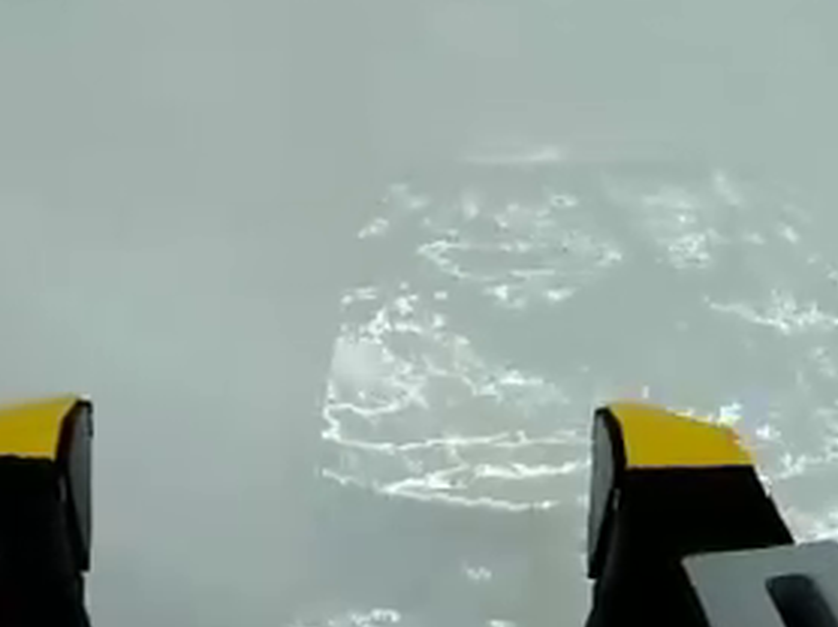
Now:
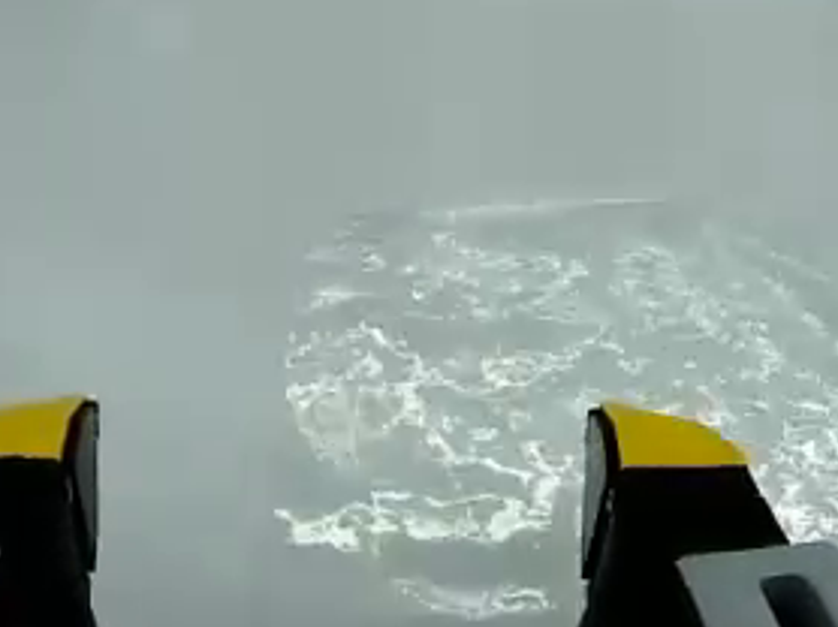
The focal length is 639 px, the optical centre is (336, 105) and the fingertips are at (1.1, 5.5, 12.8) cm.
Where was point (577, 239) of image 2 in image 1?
[605, 217]
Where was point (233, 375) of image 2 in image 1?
[265, 356]
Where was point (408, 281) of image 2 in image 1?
[447, 256]
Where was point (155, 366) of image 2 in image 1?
[185, 350]
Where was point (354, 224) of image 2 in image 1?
[389, 201]
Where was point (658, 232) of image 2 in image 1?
[681, 211]
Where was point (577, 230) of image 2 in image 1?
[605, 209]
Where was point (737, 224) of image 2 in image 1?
[756, 204]
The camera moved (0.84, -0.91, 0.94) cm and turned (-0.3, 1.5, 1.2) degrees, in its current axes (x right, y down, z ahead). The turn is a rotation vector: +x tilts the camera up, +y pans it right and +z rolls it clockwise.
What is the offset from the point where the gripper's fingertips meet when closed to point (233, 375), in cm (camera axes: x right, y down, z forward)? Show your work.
In image 1: (265, 356)
Lens distortion: too large to triangulate
Estimated depth ≈ 18.0 cm
Right of the camera ≈ -3.1 cm
Down from the camera ≈ 8.2 cm
Offset = (right, down, depth) - fingertips = (-3.1, 8.2, 18.0) - (1.1, 5.5, 12.8) = (-4.2, 2.7, 5.2) cm
Between the fingers? no
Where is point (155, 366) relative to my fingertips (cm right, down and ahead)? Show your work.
In image 1: (185, 350)
Lens distortion: too large to triangulate
Estimated depth ≈ 18.6 cm
Right of the camera ≈ -5.8 cm
Down from the camera ≈ 8.3 cm
Offset = (right, down, depth) - fingertips = (-5.8, 8.3, 18.6) - (1.1, 5.5, 12.8) = (-6.9, 2.8, 5.8) cm
Between the fingers? no
